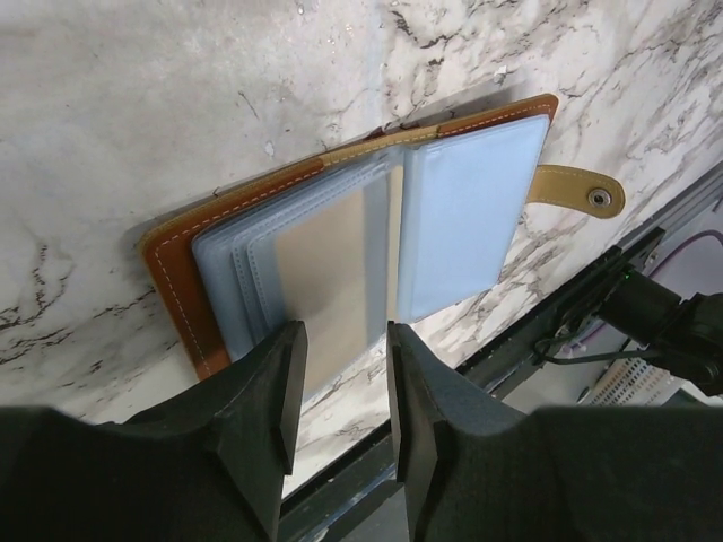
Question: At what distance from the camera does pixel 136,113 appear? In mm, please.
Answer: 96 mm

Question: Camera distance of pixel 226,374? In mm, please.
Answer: 96 mm

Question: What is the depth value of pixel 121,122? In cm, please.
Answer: 9.5 cm

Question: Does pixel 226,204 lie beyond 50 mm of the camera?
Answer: yes

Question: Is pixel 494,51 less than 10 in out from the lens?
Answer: yes

